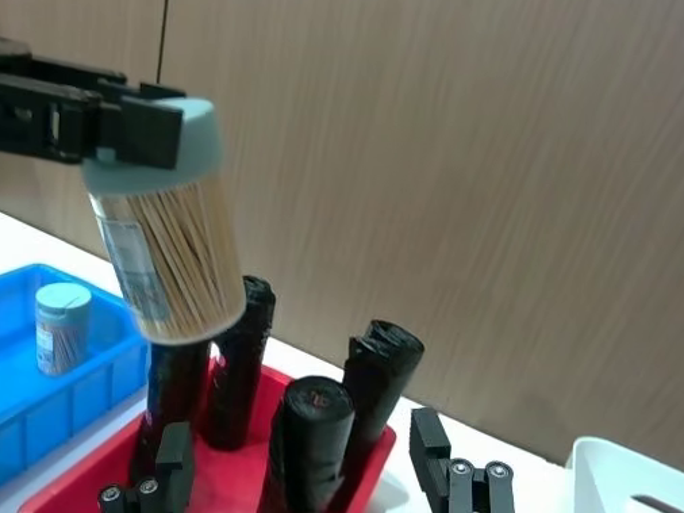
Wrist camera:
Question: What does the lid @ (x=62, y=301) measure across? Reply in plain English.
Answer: In reality, the lid @ (x=62, y=301) is 4.5 centimeters wide.

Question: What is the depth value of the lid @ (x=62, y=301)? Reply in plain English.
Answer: The photo places the lid @ (x=62, y=301) at a depth of 49.0 centimeters.

